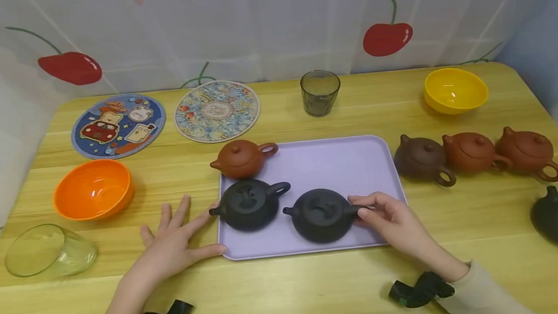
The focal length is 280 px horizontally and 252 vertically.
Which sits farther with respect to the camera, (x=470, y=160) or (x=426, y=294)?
(x=470, y=160)

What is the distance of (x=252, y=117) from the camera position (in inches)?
22.23

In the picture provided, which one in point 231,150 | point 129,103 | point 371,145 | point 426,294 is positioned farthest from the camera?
point 129,103

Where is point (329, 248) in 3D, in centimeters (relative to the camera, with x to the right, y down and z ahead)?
(7.6, 15.3, 40.8)

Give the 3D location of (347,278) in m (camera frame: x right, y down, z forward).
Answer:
(0.098, 0.193, 0.386)

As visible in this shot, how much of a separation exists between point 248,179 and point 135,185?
20.7 cm

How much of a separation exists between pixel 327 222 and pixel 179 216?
0.23 metres

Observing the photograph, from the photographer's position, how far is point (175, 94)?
62.3 centimetres

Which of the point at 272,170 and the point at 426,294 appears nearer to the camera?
the point at 426,294

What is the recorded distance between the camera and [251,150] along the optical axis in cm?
45.9

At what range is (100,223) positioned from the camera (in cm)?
47.1

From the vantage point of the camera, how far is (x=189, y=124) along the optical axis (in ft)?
1.86

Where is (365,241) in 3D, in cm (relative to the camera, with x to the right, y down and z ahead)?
(13.1, 14.3, 40.7)

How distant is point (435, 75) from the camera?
0.50 meters

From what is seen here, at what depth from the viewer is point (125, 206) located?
47.2 centimetres

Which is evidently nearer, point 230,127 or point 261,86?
point 230,127

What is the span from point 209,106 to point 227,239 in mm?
312

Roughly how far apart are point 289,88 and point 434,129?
1.031 feet

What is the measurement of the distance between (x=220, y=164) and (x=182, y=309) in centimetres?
22.9

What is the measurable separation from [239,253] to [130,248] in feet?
0.58

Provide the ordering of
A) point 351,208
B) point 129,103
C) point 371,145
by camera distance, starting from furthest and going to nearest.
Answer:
point 129,103
point 371,145
point 351,208

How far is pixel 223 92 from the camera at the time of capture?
0.61 meters

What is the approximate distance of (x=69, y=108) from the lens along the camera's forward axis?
61.9cm
